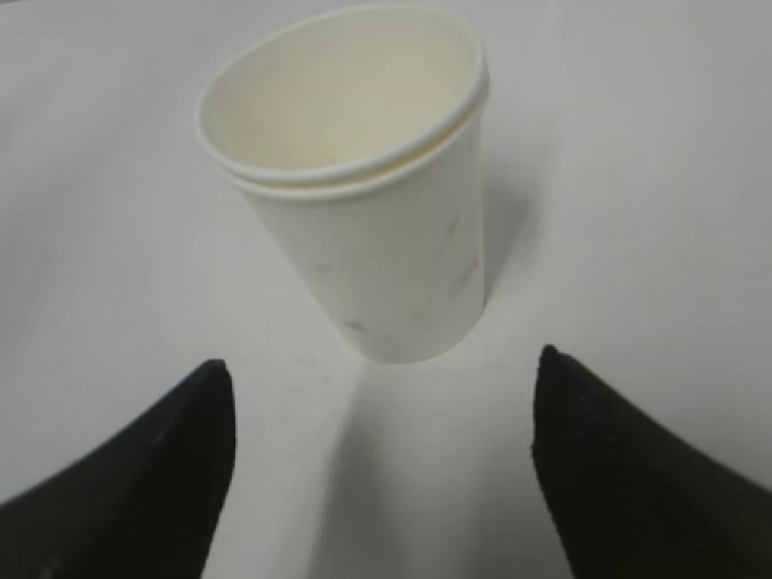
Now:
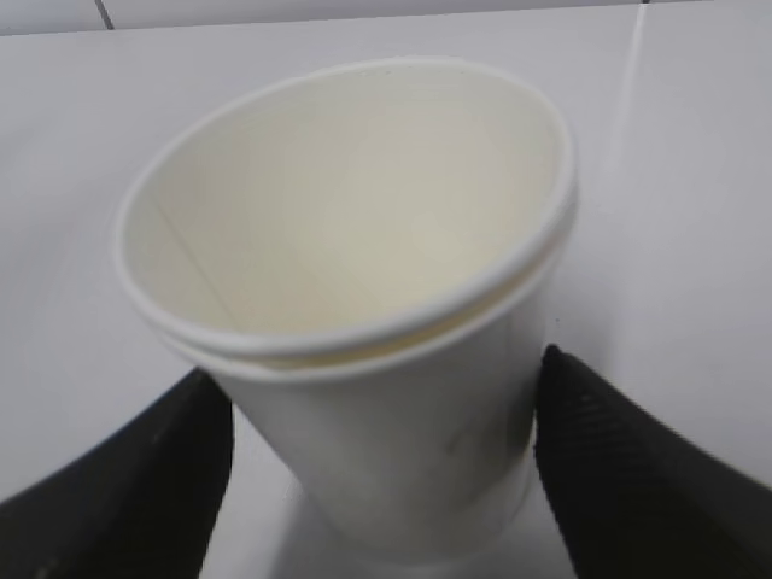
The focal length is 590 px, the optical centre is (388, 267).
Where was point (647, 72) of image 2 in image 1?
out of view
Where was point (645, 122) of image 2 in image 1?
[571, 25]
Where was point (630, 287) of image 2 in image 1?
[558, 142]
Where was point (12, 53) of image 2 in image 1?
[5, 18]
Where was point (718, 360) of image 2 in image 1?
[617, 179]
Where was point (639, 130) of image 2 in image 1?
[567, 31]
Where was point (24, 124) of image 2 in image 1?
[40, 77]
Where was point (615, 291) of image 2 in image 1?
[548, 146]
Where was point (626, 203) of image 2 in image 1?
[556, 86]
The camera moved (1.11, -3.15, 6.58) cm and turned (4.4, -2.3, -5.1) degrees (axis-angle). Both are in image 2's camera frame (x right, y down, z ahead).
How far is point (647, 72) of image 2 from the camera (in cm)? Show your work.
Match in image 1: out of view, so can't triangulate
Depth ≈ 26.8 cm
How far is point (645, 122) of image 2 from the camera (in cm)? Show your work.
Match in image 1: (571, 25)
Lens distortion: small
With the camera's turn undone = (571, 25) rotated by (-4.4, 2.3, 5.1) degrees = (611, 91)
Disparity in x = 611 - 645 = -34 px
Pixels from centre = 611 - 388 = 223 px
Depth = (focal length * move right - pixels from centre * move ahead) / disparity = (590 * 1.11 - 223 * 6.58) / (-34) = (654.9 - 1467.34) / (-34) = -812.44 / (-34) = 23.9 cm
